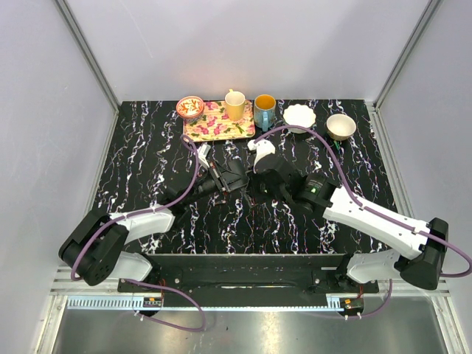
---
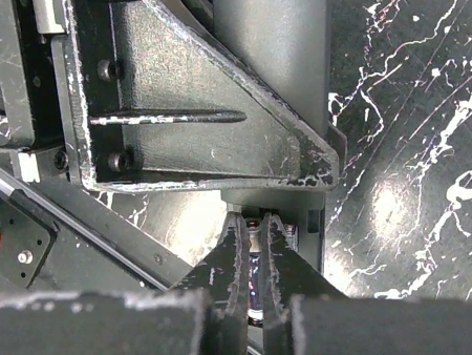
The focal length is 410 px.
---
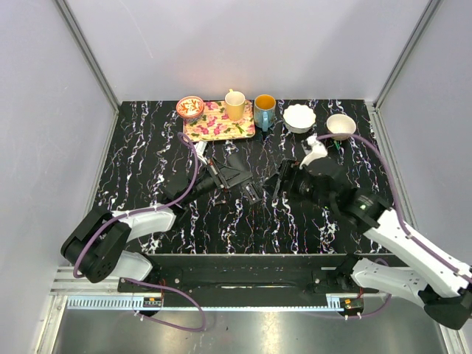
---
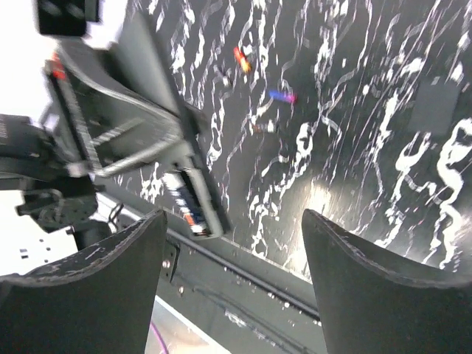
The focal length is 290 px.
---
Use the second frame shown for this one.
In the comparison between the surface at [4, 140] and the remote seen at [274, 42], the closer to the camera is the remote seen at [274, 42].
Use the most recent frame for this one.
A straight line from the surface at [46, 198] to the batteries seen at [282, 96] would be 32.3 cm long.
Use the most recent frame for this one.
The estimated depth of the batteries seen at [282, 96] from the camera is 42.0 cm.
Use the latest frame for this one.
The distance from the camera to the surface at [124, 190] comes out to 64.3 cm.
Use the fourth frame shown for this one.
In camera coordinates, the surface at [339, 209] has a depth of 36.6 cm.
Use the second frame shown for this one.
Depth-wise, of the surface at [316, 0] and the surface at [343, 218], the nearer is the surface at [316, 0].
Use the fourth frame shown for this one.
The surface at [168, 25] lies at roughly 58.7 cm from the camera.
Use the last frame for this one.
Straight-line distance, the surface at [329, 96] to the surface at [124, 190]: 47.7 cm.
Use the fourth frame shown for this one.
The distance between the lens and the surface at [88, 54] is 20.5 cm.
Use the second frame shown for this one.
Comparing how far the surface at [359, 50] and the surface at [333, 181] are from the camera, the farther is the surface at [359, 50].
